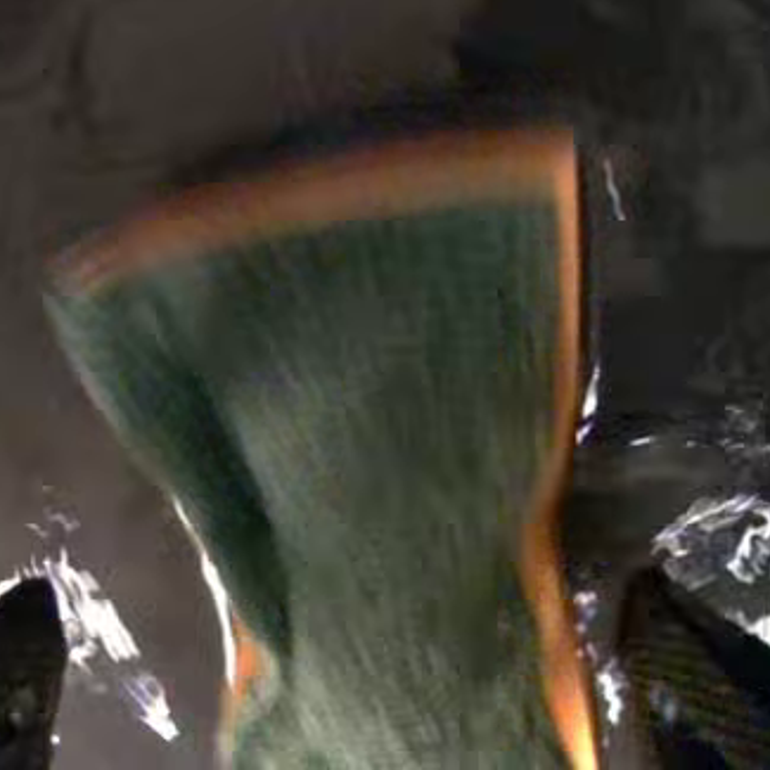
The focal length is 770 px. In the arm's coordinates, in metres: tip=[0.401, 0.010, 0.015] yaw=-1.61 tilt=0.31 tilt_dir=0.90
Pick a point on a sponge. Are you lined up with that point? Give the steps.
Sponge: pixel (370, 463)
Going straight down, the gripper lands at: (339, 618)
Gap right in the picture ≈ 0.005 m
Gap up in the picture ≈ 0.024 m
Picture right, in the arm's axes = (cos(yaw), sin(yaw)) = (cos(-1.61), sin(-1.61)) = (-0.039, -0.999)
Picture up, in the arm's axes = (-sin(yaw), cos(yaw)) = (0.999, -0.039)
Move = gap right * picture right + gap up * picture up = 0.005 * (-0.039, -0.999) + 0.024 * (0.999, -0.039) = (0.024, -0.006) m
Target = tip + move = (0.401, 0.010) + (0.024, -0.006) = (0.425, 0.004) m
Distance to move = sqrt(0.024^2 + (-0.006)^2) = 0.025 m
Lined up (within 0.02 m)? 0.025 >= 0.02, so no
